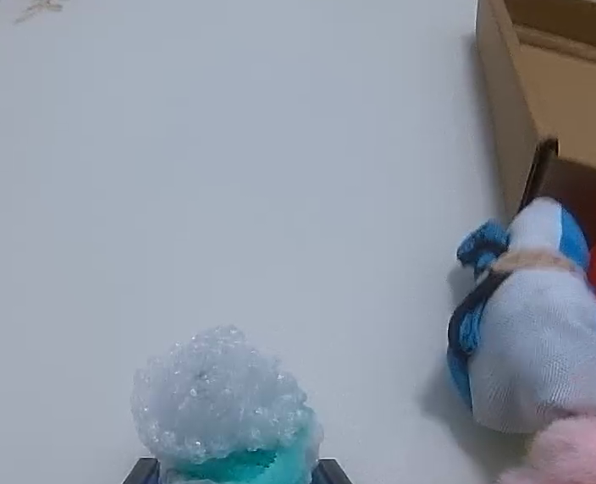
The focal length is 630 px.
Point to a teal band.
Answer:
(261, 481)

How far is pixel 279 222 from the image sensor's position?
25.5 centimetres

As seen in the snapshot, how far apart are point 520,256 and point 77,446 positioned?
0.480 ft

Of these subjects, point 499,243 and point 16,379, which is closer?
point 16,379

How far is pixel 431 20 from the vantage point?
1.425 feet

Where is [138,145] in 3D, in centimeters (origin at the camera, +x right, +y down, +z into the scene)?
(-7.4, -4.6, 28.9)

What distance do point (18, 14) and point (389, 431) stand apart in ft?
1.277

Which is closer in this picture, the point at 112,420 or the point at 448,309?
the point at 112,420

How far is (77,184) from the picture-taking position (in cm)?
26.5

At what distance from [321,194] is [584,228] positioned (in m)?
0.110

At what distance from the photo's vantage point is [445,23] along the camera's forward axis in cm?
43.3

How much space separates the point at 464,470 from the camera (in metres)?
0.180

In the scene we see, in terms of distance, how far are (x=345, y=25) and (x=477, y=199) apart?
0.186 meters

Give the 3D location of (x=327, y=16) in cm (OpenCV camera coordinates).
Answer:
(2.2, -15.6, 41.9)

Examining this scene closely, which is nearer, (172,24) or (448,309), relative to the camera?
(448,309)

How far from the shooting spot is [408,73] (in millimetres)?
366

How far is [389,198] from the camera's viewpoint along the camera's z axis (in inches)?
10.74

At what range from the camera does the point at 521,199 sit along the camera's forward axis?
246 millimetres

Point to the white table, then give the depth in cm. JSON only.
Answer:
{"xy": [75, 165], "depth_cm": 27.6}
